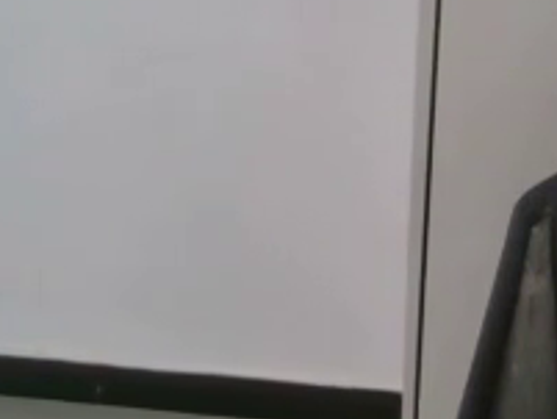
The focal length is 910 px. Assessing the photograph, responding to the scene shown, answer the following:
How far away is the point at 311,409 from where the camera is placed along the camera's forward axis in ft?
4.117

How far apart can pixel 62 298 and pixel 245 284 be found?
23.6 cm

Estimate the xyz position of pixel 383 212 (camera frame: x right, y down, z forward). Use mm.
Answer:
(118, 3, 1034)

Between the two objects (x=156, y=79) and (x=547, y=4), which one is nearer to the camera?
(x=547, y=4)

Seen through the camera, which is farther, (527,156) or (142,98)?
(142,98)

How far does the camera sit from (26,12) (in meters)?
0.994

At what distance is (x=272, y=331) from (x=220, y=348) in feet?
0.268

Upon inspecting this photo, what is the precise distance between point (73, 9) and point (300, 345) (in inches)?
19.12

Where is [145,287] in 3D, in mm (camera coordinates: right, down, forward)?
(-156, 96, 1192)

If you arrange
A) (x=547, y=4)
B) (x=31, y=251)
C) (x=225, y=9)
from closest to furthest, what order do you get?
(x=547, y=4)
(x=225, y=9)
(x=31, y=251)

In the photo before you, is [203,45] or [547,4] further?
[203,45]

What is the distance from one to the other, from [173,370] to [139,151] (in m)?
0.345

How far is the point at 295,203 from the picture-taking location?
106.2cm

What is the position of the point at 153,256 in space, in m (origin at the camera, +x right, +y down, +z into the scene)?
(-0.141, 0.057, 1.156)

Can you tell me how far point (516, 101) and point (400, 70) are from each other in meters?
0.329

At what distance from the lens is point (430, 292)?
681mm

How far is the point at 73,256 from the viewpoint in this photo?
118.4 cm

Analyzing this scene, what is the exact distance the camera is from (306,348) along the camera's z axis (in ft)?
3.936

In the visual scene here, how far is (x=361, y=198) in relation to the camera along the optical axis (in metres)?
1.035

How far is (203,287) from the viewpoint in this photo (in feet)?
3.846

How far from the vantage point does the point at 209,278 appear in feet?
3.806

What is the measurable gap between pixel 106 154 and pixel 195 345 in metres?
0.297

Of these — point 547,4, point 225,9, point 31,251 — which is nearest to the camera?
point 547,4
